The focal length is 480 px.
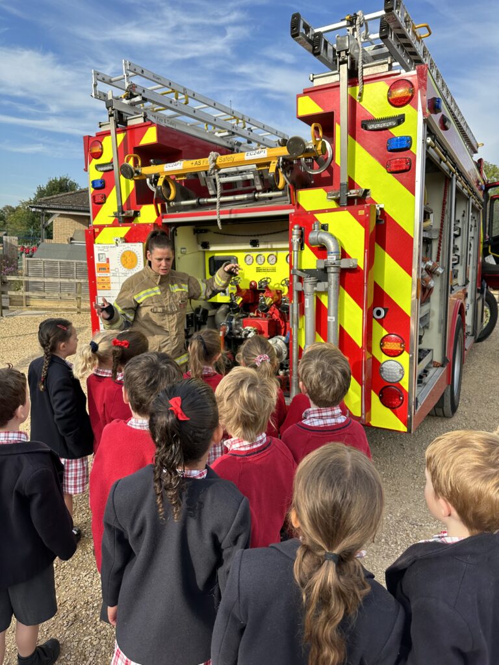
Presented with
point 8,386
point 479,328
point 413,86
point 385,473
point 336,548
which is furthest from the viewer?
point 479,328

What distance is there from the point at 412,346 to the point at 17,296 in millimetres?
12427

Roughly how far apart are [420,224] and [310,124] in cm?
102

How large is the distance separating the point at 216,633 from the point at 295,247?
7.85 ft

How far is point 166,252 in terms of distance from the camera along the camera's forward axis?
3.54 metres

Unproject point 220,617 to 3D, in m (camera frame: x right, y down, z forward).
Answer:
(-0.07, 0.68, 1.14)

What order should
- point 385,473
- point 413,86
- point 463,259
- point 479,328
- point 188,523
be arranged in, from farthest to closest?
point 479,328
point 463,259
point 385,473
point 413,86
point 188,523

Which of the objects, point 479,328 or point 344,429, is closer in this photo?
point 344,429

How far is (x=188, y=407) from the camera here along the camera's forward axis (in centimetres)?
137

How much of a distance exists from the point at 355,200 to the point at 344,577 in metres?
2.49

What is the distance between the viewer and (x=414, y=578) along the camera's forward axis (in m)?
1.15

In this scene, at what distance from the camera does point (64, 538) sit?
5.95 ft

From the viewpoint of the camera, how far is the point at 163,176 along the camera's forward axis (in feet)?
12.1

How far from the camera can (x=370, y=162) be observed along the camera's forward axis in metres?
2.98

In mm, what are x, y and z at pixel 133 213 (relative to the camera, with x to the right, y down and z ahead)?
(-956, -983, 3980)

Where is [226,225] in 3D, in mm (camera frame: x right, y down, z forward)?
(-210, -981, 4402)

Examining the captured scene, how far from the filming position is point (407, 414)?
3092 millimetres

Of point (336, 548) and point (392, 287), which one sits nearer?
point (336, 548)

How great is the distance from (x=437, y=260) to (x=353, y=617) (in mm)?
3805

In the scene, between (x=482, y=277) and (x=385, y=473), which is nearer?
(x=385, y=473)

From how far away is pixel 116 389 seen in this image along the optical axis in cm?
252

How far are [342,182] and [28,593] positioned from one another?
2.67 m

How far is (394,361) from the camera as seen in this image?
10.2 feet
